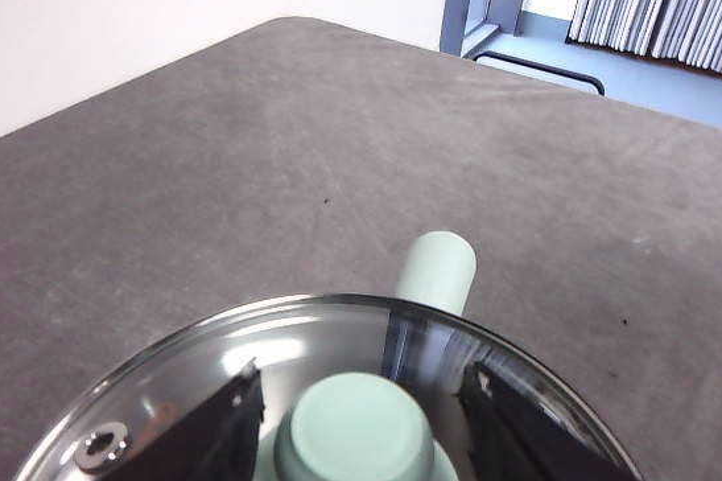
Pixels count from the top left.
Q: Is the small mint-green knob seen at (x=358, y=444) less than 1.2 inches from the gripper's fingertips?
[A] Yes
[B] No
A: A
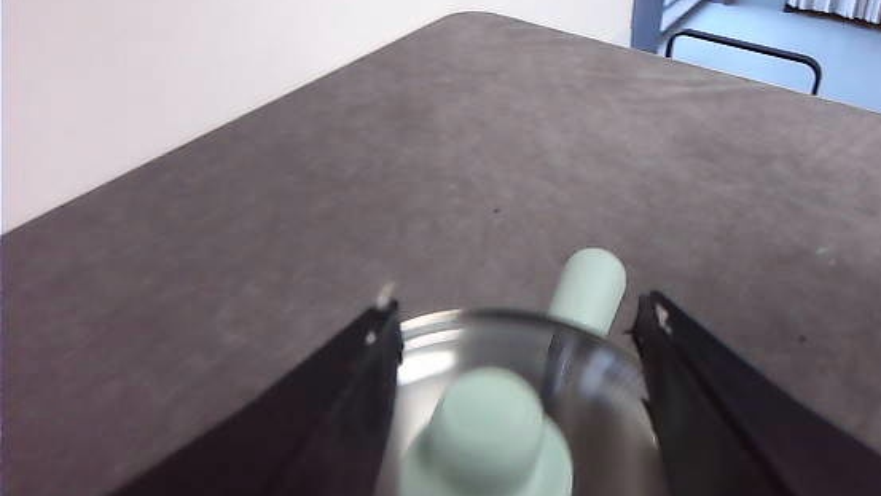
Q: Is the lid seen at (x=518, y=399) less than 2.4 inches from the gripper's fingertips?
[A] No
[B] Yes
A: A
